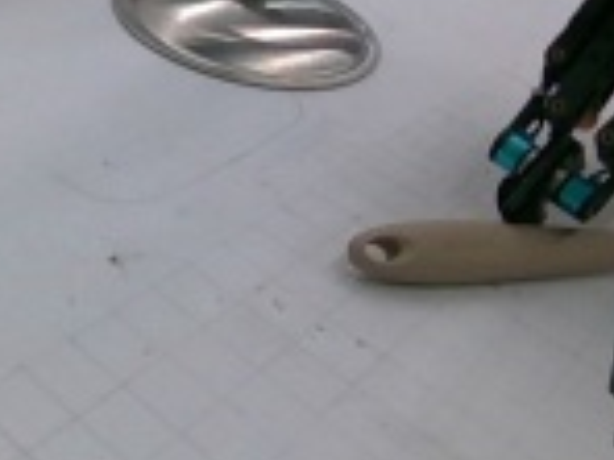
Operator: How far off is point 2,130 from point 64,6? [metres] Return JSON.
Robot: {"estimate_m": 0.130}
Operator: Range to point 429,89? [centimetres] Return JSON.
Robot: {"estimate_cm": 49.3}
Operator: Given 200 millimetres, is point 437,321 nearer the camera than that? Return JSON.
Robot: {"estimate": false}
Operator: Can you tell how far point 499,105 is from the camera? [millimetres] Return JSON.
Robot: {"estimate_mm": 499}
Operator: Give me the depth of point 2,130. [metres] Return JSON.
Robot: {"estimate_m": 0.358}
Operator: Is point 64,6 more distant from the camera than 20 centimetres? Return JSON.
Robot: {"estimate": true}
